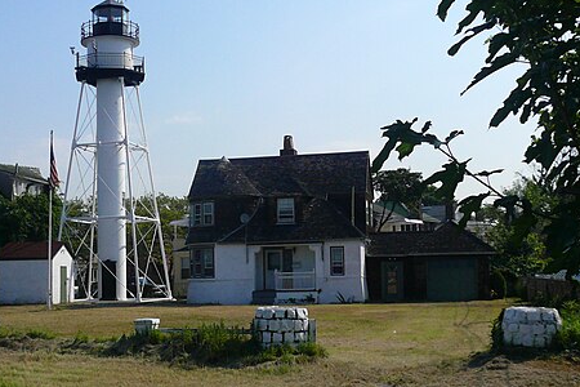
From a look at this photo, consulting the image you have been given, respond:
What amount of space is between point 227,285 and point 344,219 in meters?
7.09

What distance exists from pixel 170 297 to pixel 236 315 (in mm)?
17275

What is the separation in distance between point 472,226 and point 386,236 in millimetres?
24896

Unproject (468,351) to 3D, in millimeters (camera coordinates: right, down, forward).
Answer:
(3578, 3176, 17811)

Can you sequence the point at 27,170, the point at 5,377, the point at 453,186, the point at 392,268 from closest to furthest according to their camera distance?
the point at 453,186 → the point at 5,377 → the point at 392,268 → the point at 27,170

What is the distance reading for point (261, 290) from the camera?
4633 cm

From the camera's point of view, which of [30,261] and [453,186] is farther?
[30,261]

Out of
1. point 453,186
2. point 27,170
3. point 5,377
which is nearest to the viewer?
point 453,186

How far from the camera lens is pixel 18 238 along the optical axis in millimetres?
53426

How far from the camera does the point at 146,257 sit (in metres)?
55.3

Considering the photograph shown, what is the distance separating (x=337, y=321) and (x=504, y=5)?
75.2ft

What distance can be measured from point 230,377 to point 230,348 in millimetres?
2416

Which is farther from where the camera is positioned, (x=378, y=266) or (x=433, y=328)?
(x=378, y=266)

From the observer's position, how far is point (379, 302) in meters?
45.0

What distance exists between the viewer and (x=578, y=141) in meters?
5.88

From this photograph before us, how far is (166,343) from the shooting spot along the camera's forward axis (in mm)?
19388

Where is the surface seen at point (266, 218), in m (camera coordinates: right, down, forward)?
(-1.32, 1.38, 47.96)

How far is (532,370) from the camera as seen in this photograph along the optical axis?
14.1 meters

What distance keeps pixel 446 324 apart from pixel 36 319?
15002mm

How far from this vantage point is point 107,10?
4728 centimetres

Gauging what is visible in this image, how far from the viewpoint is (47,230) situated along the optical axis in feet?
181

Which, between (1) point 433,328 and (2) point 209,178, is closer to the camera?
(1) point 433,328

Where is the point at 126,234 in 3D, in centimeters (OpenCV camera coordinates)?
(-929, 232, 4949)
